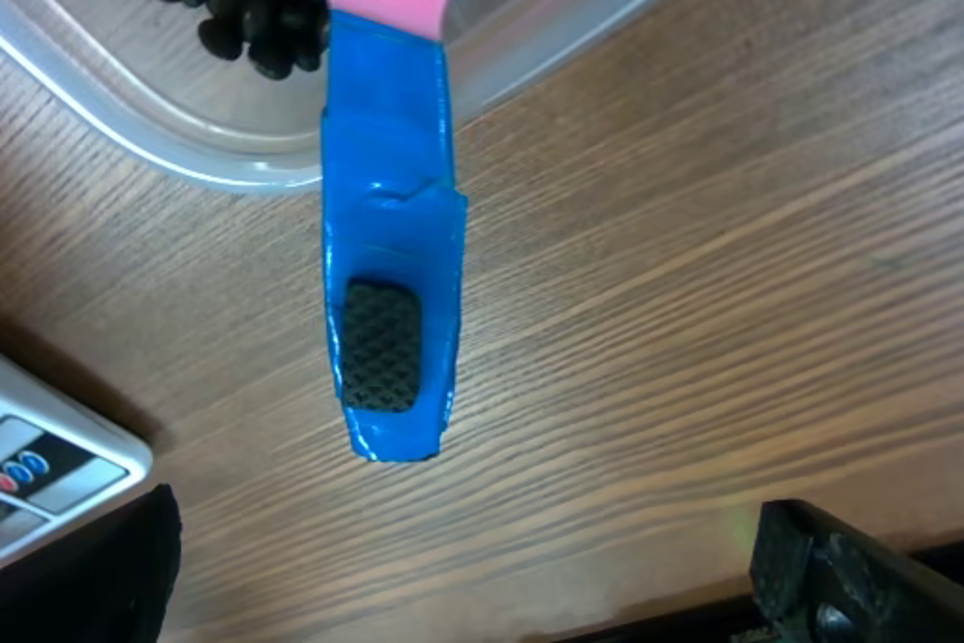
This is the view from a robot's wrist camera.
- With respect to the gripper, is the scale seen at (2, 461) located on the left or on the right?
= left
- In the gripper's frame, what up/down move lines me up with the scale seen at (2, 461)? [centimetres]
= down 10.2
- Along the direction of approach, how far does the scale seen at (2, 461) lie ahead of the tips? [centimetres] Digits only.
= 13.9
